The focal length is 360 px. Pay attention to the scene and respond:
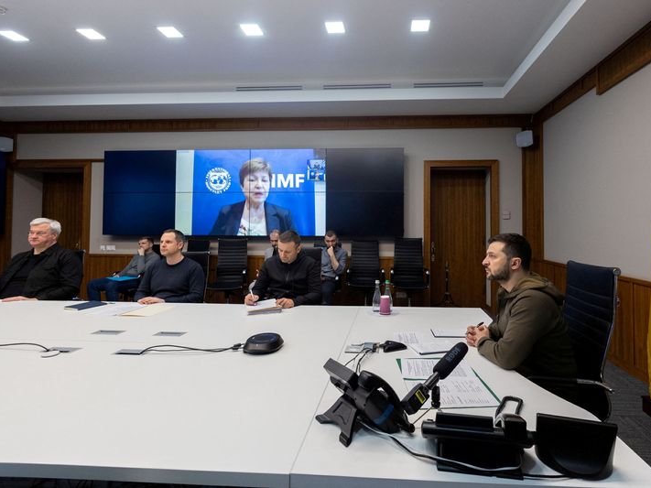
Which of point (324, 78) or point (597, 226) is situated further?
point (324, 78)

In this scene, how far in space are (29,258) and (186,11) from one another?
258 cm

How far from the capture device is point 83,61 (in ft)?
14.3

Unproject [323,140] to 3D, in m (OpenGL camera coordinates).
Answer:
(-0.02, 1.60, -5.61)

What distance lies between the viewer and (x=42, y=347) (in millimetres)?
1558

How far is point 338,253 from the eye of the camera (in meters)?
5.01

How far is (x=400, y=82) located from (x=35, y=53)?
14.0 feet

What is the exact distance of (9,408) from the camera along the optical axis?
1.01 metres

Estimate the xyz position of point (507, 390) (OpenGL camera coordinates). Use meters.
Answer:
(0.58, -0.46, -1.13)

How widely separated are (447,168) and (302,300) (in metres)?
3.96

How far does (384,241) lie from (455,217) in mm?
1314

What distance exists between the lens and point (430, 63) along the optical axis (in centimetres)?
425

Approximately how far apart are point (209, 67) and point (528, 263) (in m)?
4.27

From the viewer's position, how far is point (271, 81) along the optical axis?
4799 mm

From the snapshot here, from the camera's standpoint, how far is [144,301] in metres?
2.65

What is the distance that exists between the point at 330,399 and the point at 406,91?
455 centimetres

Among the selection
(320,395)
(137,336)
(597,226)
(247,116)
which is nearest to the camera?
(320,395)

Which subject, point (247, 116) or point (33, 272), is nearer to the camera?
point (33, 272)

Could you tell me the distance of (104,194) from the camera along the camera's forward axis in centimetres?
579

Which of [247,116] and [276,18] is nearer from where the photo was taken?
[276,18]

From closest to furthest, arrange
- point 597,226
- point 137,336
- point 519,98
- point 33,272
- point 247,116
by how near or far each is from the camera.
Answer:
point 137,336, point 33,272, point 597,226, point 519,98, point 247,116

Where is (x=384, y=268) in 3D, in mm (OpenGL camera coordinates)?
(883, -369, -5407)

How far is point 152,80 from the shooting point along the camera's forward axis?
4.83m
